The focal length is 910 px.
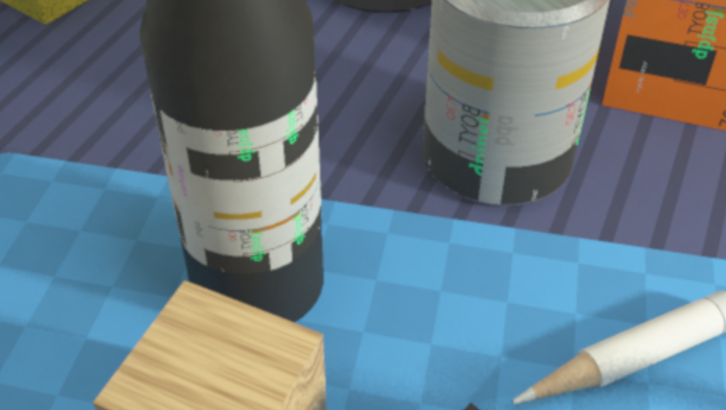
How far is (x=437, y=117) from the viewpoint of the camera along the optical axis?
0.422 m

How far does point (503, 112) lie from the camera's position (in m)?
0.395

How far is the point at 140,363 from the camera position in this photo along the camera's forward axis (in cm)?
30.9

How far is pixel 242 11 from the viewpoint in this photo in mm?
281

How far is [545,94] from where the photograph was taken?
389 millimetres

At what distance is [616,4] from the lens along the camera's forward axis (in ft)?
1.837

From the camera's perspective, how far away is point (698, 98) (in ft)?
1.542

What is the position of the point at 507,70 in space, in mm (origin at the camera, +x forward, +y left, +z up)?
(379, -60, 56)

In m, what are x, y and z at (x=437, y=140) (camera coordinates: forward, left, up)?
(0.430, -0.035, 0.031)

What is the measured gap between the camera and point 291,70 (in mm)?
300

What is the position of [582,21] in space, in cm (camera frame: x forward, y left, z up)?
(36.8, -8.8, 7.4)

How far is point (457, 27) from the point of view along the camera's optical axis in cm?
37.8

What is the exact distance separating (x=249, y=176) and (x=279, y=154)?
0.014 metres
